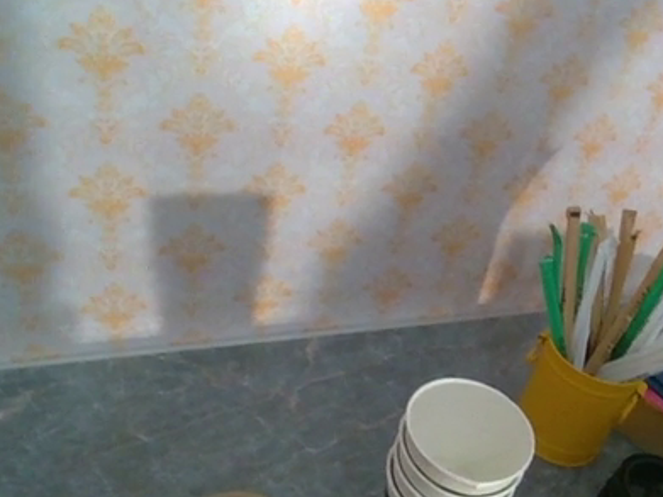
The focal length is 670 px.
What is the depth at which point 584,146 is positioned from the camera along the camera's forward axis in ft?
2.38

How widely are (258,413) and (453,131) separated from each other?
0.33 metres

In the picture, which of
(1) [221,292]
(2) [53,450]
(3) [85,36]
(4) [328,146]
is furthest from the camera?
(1) [221,292]

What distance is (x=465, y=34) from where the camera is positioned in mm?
606

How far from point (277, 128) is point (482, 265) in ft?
1.03

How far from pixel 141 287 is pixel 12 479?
0.20 m

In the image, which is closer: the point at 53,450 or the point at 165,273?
the point at 53,450

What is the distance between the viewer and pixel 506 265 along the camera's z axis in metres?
0.80

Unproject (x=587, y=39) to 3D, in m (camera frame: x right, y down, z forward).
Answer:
(0.252, -0.206, 0.646)

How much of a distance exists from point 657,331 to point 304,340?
35.3cm

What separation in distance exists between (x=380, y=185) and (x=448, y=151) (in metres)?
0.08

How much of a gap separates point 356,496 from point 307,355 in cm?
17.5

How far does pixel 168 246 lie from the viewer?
638mm

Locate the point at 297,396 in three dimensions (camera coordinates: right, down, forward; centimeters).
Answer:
(-3.2, 14.3, 64.4)

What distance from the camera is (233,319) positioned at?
2.332 feet

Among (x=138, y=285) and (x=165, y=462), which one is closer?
(x=165, y=462)

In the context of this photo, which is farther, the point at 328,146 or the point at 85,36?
the point at 328,146

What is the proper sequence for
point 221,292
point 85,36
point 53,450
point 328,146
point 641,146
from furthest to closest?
point 641,146, point 221,292, point 328,146, point 53,450, point 85,36

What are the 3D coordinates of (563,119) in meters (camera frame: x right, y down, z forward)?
(0.246, -0.137, 0.694)

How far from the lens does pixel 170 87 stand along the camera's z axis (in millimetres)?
556

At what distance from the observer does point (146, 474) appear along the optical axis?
550 mm

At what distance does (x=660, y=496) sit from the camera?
0.53 meters

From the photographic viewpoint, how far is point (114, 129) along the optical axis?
563 millimetres
